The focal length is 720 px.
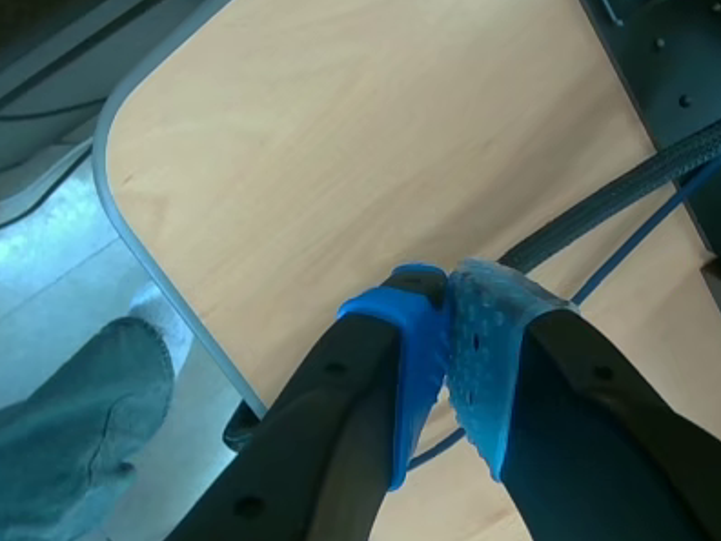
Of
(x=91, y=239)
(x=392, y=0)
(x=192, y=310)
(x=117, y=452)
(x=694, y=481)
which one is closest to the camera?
(x=694, y=481)

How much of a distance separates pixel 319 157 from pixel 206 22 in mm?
79

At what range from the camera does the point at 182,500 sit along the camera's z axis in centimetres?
124.7

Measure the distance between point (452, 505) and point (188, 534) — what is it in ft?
1.177

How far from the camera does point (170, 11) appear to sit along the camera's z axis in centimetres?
61.4

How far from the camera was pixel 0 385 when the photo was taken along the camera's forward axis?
3.833 feet

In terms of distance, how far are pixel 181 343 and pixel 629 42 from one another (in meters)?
0.881

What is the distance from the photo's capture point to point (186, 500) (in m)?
1.248

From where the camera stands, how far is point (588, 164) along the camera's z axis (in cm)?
35.0

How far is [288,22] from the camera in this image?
32.8cm

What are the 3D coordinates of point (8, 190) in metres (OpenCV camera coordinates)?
(-0.520, -0.119, 1.069)

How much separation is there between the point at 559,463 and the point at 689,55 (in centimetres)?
29.8

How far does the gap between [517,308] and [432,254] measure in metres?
0.252

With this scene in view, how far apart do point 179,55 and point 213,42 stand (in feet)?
0.056

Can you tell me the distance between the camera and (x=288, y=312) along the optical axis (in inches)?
14.44

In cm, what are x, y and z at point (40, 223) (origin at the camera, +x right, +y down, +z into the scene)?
(-48.5, -7.2, 109.9)

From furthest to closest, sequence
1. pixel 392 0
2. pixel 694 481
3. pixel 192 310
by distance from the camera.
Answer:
pixel 192 310 > pixel 392 0 > pixel 694 481

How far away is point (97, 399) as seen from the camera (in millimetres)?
847

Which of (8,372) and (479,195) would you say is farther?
(8,372)

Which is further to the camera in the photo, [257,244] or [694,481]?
[257,244]

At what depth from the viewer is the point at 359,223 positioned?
355mm

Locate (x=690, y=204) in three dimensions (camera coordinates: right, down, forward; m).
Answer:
(0.166, -0.033, 0.353)

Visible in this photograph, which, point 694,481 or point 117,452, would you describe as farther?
point 117,452
